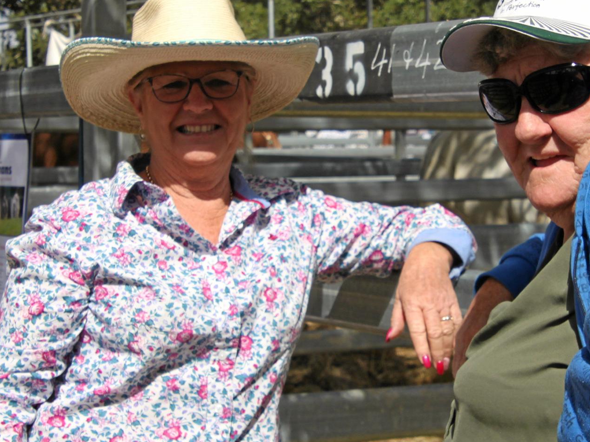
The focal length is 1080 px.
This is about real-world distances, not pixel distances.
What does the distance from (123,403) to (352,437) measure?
849mm

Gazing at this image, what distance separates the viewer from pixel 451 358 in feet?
6.66

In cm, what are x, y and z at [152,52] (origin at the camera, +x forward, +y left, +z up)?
(220, 29, 34)

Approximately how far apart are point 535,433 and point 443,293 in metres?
0.58

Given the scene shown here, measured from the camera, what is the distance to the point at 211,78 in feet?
7.39

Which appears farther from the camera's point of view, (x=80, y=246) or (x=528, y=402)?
(x=80, y=246)

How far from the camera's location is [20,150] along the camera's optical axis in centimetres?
297

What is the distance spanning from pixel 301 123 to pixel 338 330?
155 cm

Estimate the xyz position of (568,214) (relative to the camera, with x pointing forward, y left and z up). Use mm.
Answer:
(1561, -400, 10)

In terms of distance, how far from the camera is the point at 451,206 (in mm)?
7573

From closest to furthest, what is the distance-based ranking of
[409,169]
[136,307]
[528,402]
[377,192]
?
[528,402], [136,307], [377,192], [409,169]

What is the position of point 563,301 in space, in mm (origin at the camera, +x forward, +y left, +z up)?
(1461, -368, -110)

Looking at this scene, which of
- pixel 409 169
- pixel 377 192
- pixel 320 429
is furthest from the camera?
pixel 409 169

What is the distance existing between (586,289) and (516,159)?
16.2 inches

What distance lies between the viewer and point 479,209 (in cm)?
738

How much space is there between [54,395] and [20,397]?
0.08 m

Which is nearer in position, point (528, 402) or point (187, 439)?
point (528, 402)

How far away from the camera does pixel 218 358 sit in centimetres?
207

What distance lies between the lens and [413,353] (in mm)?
8013

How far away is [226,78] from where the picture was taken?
2.27m

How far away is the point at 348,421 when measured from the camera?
2692 mm

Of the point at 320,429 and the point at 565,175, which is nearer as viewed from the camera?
the point at 565,175

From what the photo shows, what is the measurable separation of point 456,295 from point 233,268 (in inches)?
17.3
